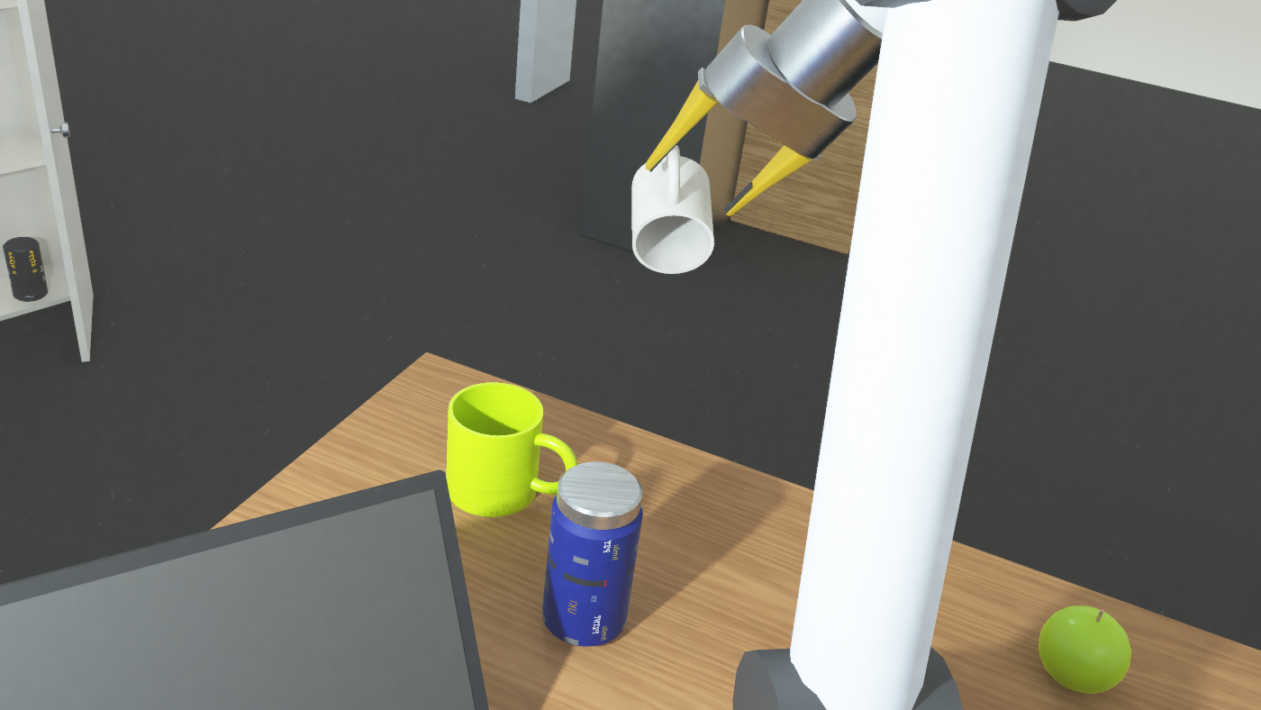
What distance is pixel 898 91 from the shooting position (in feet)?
1.539

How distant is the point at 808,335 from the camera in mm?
2612

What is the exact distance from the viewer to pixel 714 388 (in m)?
2.380

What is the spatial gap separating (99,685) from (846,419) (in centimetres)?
40.3

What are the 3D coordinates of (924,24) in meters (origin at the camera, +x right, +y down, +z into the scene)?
(0.119, -0.134, 0.455)

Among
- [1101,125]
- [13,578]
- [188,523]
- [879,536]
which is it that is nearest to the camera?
[879,536]

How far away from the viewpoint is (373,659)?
650 mm

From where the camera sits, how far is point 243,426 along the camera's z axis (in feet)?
6.873

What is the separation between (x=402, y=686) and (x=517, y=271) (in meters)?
2.096

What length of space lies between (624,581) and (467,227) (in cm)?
220.5

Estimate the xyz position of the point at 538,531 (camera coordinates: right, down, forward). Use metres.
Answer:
(-0.073, 0.139, 0.889)

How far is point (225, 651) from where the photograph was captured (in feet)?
1.997

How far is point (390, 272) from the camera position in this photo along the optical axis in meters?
2.639

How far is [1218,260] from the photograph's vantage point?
3233mm

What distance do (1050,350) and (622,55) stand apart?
1234 millimetres

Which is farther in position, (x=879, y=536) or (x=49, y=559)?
(x=49, y=559)

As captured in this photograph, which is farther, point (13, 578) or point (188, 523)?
point (188, 523)
